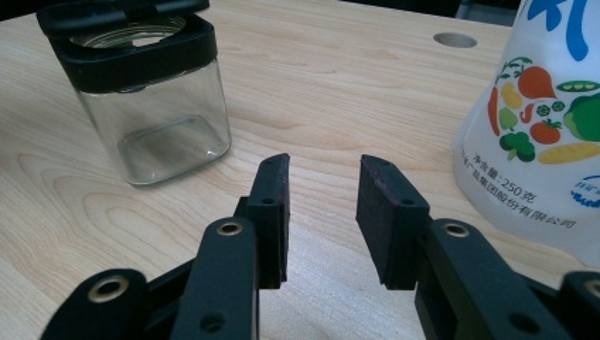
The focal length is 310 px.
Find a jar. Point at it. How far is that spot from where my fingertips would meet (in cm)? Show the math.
Where the fingertips would meet: at (323, 187), depth ≈ 11.2 cm
Jar: at (140, 67), depth ≈ 14.2 cm
Forward = object depth − fingertip depth = 14.2 − 11.2 = 3.0 cm
Right of the fingertips ≈ -8.3 cm
Down from the fingertips ≈ -5.4 cm
Distance = √(forward² + right² + down²) = √(3.0² + (-8.3)² + (-5.4)²) = 10.3 cm
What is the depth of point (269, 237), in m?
0.07
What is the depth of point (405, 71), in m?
0.31
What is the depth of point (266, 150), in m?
0.21
